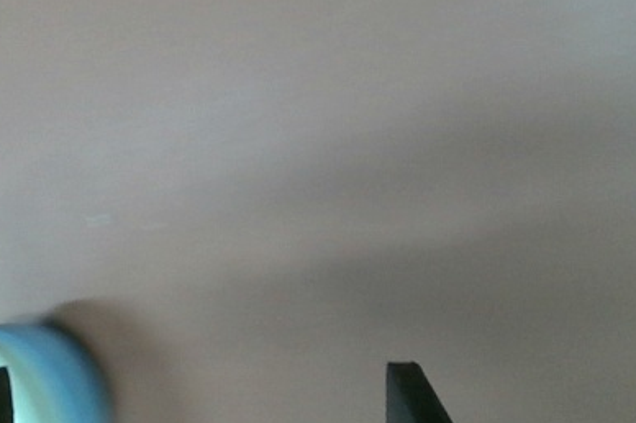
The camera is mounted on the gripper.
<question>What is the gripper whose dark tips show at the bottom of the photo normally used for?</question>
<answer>It is normally used for grasping and holding things.</answer>
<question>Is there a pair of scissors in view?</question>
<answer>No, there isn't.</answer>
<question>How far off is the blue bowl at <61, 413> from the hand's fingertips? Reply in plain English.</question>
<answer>The blue bowl at <61, 413> is 28.2 centimeters away.</answer>
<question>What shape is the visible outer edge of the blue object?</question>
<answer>Its visible outer edge is curved, like part of a circle.</answer>
